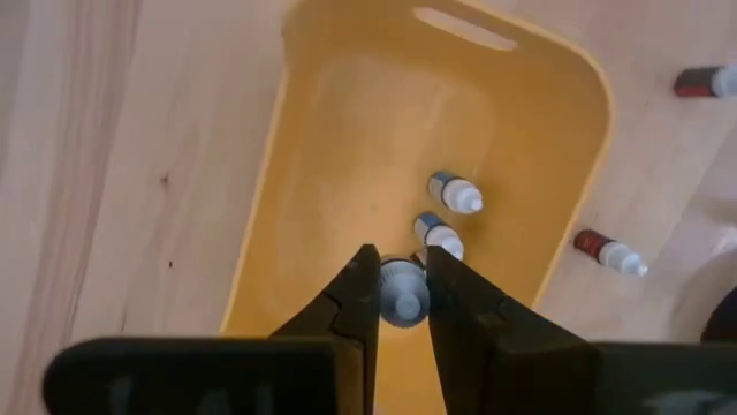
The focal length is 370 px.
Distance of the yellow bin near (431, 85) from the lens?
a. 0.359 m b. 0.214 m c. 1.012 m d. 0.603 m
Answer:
b
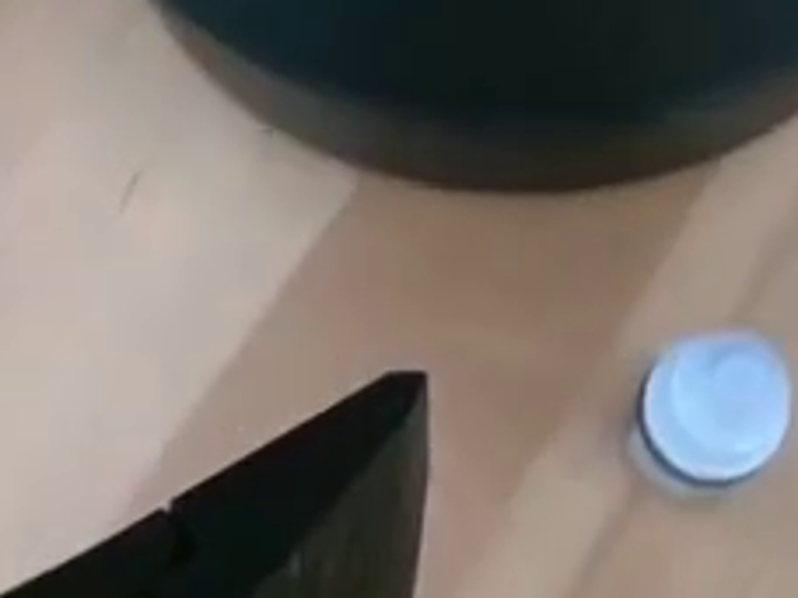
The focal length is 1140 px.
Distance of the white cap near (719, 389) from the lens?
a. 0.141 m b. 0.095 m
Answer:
a
